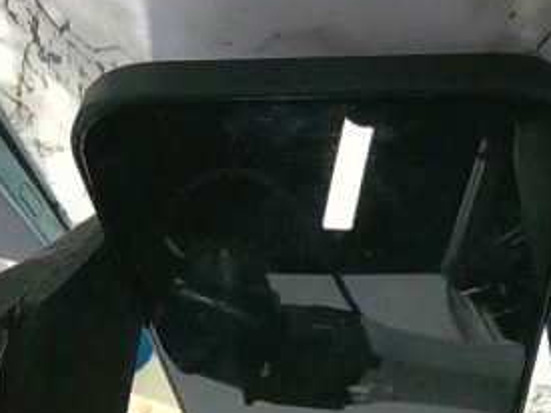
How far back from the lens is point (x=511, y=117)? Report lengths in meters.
0.099
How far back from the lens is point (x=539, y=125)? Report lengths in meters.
0.099
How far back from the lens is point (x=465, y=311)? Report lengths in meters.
0.131
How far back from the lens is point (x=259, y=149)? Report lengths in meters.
0.106
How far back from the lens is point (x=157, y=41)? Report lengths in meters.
0.130
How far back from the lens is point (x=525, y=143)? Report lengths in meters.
0.101
